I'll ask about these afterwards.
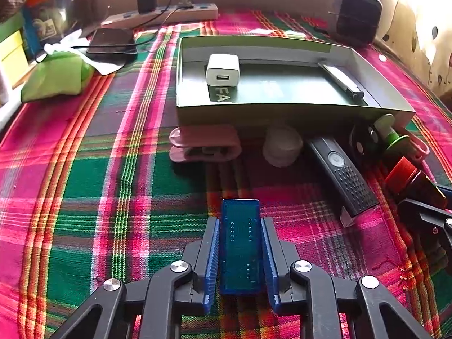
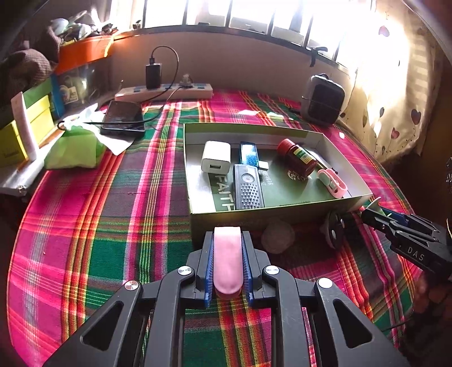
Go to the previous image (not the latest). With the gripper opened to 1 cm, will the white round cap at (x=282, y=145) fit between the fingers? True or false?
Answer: false
